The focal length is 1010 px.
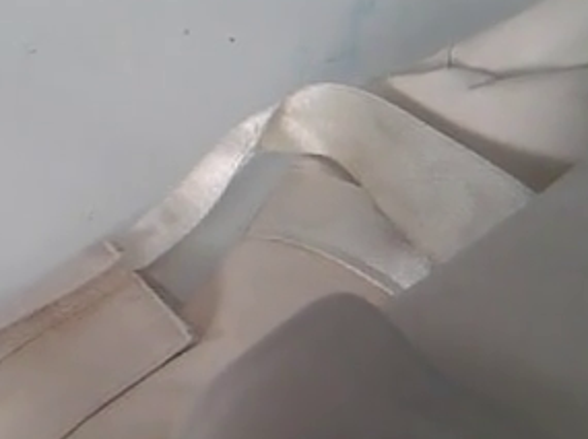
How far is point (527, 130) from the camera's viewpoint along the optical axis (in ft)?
1.148

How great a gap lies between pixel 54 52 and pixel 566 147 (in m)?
0.251

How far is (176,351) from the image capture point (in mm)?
364

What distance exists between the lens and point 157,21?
495mm

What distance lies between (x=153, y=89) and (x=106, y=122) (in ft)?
0.093

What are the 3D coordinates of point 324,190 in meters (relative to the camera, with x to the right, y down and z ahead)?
(0.012, -0.011, 0.398)

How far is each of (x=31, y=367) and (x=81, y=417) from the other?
0.114ft

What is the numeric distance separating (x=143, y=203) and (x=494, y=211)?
0.515ft

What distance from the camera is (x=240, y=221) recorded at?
0.409m

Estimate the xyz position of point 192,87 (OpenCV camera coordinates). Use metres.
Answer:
(-0.047, -0.061, 0.472)

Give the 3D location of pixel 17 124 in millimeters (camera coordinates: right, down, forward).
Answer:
(-127, -44, 458)

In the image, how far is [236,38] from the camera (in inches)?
19.29

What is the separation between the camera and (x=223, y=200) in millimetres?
414

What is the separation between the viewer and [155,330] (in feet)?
1.229

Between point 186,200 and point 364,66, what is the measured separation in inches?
4.61

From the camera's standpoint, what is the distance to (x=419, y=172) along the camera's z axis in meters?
0.365

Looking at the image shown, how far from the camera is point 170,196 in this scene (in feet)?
1.389
